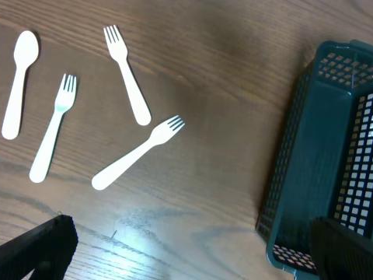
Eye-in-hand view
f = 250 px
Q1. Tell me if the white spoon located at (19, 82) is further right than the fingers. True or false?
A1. False.

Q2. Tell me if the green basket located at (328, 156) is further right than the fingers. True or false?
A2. True.

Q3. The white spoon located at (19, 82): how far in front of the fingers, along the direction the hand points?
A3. Approx. 29.8 cm.

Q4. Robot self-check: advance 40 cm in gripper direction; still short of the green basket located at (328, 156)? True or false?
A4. False.

